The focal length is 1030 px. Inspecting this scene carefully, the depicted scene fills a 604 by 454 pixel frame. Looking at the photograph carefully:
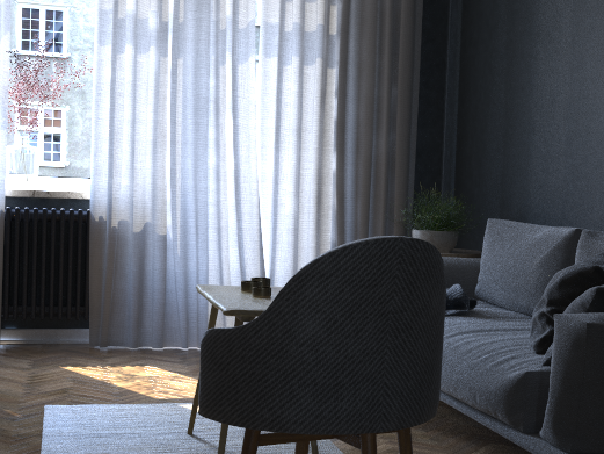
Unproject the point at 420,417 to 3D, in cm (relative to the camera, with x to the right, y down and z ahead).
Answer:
(28, 46, 245)

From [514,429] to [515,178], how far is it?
93.3 inches

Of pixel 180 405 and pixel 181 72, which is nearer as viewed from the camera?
pixel 180 405

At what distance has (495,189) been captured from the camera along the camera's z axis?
17.8ft

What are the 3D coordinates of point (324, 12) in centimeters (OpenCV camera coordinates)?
(13, -121, 580)

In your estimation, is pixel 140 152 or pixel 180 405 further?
pixel 140 152

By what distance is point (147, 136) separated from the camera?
221 inches

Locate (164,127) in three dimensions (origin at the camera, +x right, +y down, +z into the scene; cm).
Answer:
(-74, -54, 557)

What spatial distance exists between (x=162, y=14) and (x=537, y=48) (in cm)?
199

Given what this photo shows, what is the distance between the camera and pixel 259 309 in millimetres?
3045

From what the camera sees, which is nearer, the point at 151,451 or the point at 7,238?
the point at 151,451

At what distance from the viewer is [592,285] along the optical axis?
10.2 ft

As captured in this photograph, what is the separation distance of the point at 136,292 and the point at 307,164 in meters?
1.18

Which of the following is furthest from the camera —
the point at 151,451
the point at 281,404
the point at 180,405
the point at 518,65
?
the point at 518,65

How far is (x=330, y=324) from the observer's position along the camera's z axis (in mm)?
2298

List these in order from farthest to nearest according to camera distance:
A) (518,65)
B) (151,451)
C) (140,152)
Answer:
1. (140,152)
2. (518,65)
3. (151,451)

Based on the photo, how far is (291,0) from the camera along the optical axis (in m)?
5.70

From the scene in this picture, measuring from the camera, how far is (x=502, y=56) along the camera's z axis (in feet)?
17.6

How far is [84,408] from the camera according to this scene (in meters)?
4.11

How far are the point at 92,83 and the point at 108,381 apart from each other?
6.48 ft

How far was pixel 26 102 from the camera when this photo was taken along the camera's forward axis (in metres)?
5.60

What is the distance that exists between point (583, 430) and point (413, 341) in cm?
66

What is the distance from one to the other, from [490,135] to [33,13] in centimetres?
263
